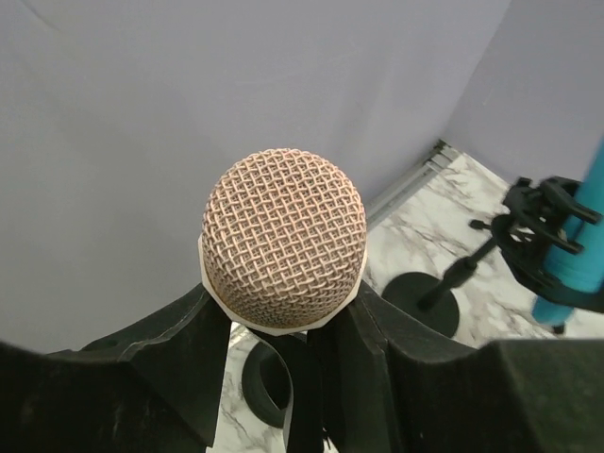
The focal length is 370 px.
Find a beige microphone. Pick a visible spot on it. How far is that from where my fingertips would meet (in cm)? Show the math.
Where the fingertips would meet: pixel (288, 277), depth ≈ 14.9 cm
Beige microphone: pixel (284, 236), depth ≈ 9.6 cm
Ahead = object depth − fingertip depth = 9.6 − 14.9 = -5.3 cm
Right of the fingertips ≈ 0.1 cm
Down from the fingertips ≈ -1.7 cm
Distance = √(ahead² + right² + down²) = √((-5.3)² + 0.1² + (-1.7)²) = 5.6 cm
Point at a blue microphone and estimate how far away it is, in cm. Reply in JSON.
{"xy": [579, 273], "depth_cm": 22.1}
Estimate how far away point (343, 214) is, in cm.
9.9
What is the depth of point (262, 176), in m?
0.100
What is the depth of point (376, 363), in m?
0.073
